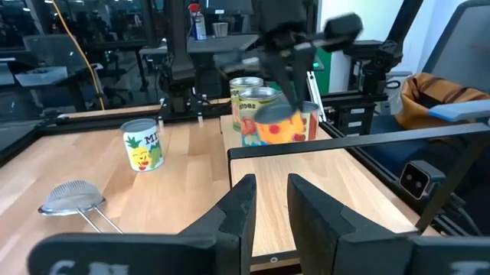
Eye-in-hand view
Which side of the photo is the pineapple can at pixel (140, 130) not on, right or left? right
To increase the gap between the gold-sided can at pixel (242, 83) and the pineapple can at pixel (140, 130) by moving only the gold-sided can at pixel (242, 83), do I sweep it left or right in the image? right
